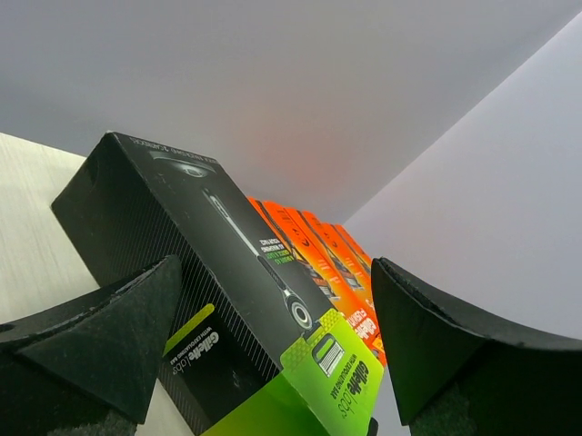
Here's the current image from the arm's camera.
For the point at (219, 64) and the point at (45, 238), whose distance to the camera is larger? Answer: point at (219, 64)
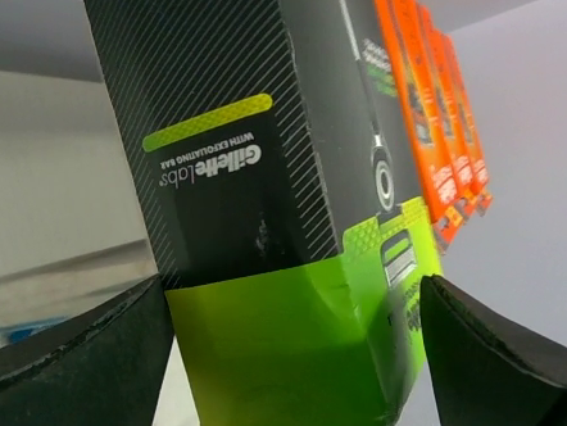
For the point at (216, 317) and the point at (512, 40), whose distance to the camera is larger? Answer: point at (512, 40)
